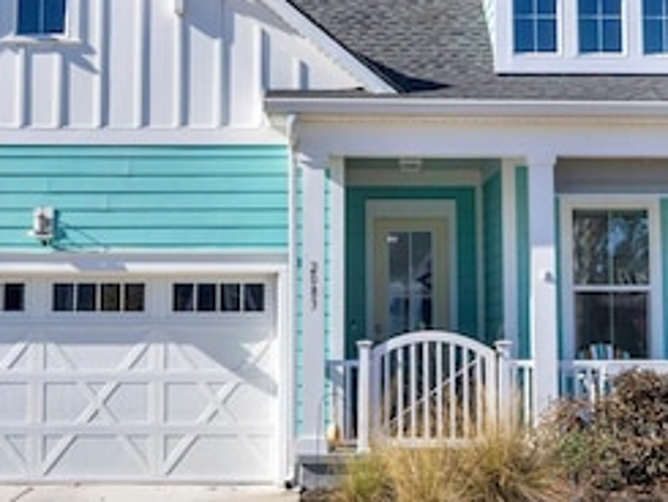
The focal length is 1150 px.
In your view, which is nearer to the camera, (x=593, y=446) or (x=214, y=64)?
(x=593, y=446)

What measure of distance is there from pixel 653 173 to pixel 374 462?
5364 mm

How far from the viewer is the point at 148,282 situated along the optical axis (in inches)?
503

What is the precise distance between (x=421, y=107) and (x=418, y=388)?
3.01 metres

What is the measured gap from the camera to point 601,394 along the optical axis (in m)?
11.5

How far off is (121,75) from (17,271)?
96.3 inches

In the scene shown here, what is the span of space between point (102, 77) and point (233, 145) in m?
1.63

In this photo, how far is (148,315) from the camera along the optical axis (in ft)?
41.8

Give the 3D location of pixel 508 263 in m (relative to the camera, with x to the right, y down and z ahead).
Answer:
(2.00, 0.15, 13.21)

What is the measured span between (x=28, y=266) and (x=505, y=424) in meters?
5.74

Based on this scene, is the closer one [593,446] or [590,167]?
[593,446]

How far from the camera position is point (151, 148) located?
12.9 meters

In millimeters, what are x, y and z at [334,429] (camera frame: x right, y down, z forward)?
(1, 1858, 11870)

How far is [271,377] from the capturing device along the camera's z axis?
12.6m

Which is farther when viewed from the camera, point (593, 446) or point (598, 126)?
point (598, 126)

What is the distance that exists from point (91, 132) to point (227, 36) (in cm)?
184

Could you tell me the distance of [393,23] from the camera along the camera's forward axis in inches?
569

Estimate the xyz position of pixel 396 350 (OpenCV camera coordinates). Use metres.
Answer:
(0.65, 1.03, 11.79)

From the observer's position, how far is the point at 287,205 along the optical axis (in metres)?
12.8

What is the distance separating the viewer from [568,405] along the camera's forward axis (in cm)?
1119

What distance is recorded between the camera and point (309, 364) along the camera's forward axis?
12103 millimetres
